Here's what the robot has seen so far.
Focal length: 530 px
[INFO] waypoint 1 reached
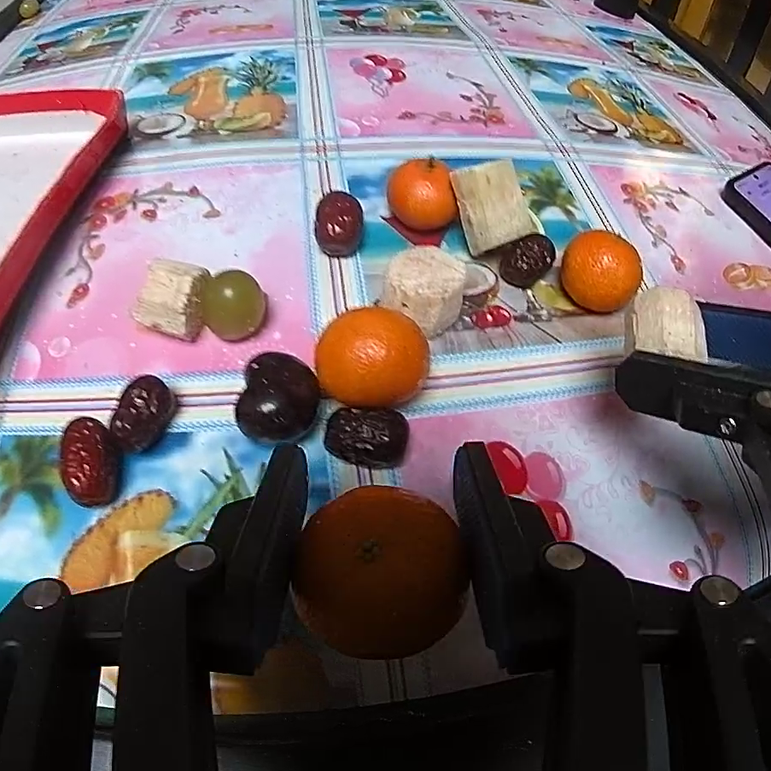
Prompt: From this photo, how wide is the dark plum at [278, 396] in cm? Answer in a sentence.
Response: To grasp the dark plum at [278, 396], the gripper must open about 2.4 cm.

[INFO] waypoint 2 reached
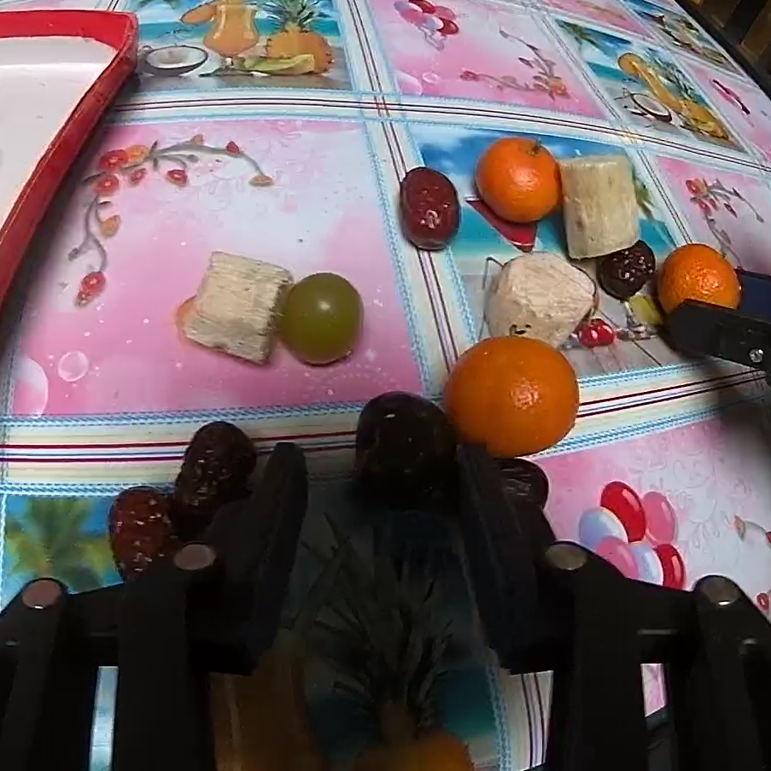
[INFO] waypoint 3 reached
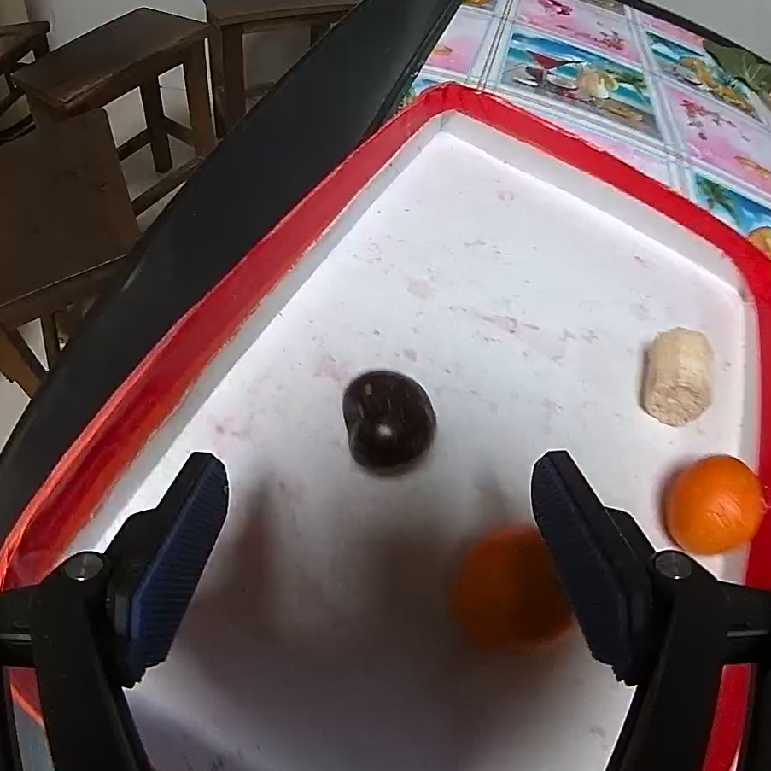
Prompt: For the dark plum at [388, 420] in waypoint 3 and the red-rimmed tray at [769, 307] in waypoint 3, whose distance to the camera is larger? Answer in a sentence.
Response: Ranking the dark plum at [388, 420] in waypoint 3 and the red-rimmed tray at [769, 307] in waypoint 3 by depth, the farther comes out as the red-rimmed tray.

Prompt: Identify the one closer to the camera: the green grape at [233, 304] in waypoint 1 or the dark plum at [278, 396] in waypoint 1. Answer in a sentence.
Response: Of the green grape at [233, 304] in waypoint 1 and the dark plum at [278, 396] in waypoint 1, the shallower in depth is the dark plum.

